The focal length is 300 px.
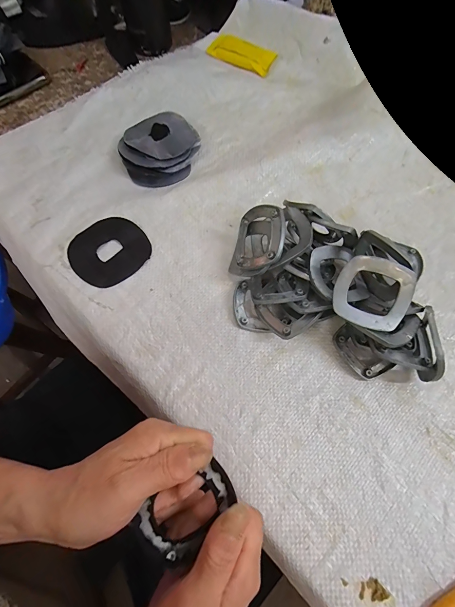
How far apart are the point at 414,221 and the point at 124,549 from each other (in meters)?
0.475

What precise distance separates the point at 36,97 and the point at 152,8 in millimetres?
209

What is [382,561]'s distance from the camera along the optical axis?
228 millimetres

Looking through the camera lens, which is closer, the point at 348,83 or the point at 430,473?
the point at 430,473

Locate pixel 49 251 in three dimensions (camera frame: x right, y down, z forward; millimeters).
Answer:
(-191, -56, 318)

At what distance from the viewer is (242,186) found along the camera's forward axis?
356mm

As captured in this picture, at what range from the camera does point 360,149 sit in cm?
38.1

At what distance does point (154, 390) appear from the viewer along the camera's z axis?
0.889 feet

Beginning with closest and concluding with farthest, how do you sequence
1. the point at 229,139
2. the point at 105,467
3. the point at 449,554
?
the point at 105,467 < the point at 449,554 < the point at 229,139

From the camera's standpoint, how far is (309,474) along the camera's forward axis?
9.81 inches

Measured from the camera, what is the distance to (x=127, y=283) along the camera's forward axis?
0.309 meters

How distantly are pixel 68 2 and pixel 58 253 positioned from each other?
483 millimetres

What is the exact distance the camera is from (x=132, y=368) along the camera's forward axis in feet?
0.915

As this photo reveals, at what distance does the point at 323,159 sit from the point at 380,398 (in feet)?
0.939

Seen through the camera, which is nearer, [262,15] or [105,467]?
[105,467]

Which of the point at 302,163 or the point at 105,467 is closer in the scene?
the point at 105,467

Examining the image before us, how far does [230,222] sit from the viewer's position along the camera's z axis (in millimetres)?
345

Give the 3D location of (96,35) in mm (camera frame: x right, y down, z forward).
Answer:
(-215, -438, 484)

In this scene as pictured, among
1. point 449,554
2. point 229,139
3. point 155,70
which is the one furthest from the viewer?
point 155,70

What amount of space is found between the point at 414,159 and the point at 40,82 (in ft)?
1.741

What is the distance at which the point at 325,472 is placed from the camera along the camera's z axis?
0.821 ft

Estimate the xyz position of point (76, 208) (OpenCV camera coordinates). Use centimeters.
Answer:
(-17.2, -10.8, 33.9)

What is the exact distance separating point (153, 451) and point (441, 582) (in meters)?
0.242
